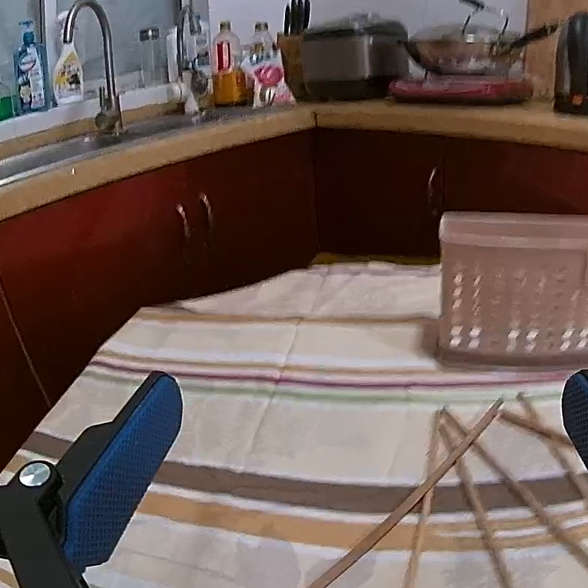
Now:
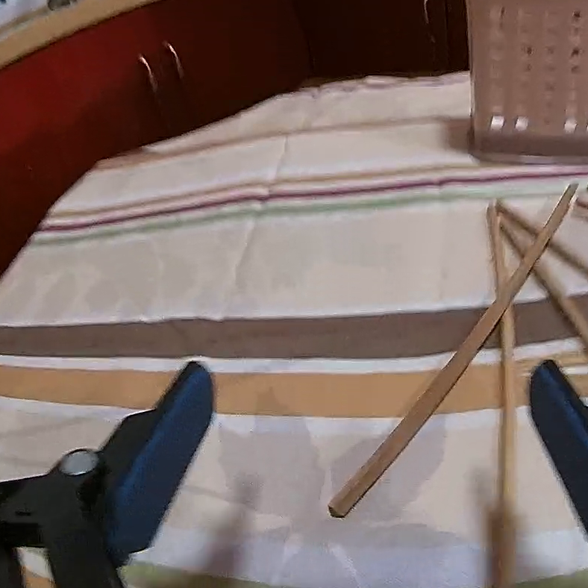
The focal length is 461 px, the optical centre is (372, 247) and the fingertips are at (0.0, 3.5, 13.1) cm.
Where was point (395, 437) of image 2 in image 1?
[345, 559]
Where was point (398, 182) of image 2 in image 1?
[376, 381]
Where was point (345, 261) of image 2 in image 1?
[329, 442]
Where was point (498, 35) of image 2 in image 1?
[461, 281]
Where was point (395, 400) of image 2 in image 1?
[348, 538]
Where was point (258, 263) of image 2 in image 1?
[268, 435]
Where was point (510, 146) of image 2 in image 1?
[465, 358]
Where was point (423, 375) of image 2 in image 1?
[368, 525]
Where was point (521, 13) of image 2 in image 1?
[478, 267]
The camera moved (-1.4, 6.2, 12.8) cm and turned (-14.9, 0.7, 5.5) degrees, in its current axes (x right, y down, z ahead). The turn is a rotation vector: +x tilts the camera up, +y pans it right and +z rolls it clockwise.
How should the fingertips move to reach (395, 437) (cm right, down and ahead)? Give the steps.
In image 1: (345, 559)
Lens distortion: noticeable, but triangulation still works here
With the camera's turn undone = (345, 559) rotated by (14.9, -0.7, -5.5) degrees = (364, 409)
Shift in x = 364 − 395 = -31 px
Pixels from centre = 364 − 372 = -8 px
Depth = (focal length × move right − pixels from centre × move ahead) / shift = (461 × (-1.4) − (-8) × 12.8) / (-31) = (-645.4 − (-102.4)) / (-31) = -543 / (-31) = 17.5 cm
Right of the camera ≈ 0.9 cm
Down from the camera ≈ 7.7 cm
Offset = (right, down, depth) − fingertips = (0.9, 7.7, 17.5) − (0.0, 3.5, 13.1) = (0.9, 4.2, 4.4) cm
Between the fingers? no
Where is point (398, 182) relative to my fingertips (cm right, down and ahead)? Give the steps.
In image 1: (376, 381)
Lens distortion: too large to triangulate
Depth by eye ≈ 33.6 cm
Right of the camera = (x − centre x) × depth / focal length = (398 − 372) × 33.6 / 461 = 1.9 cm
Down from the camera = (y − centre y) × depth / focal length = (182 − 247) × 33.6 / 461 = -4.7 cm
Offset = (right, down, depth) − fingertips = (1.9, -4.7, 33.6) − (0.0, 3.5, 13.1) = (1.9, -8.2, 20.5) cm
Between the fingers? no
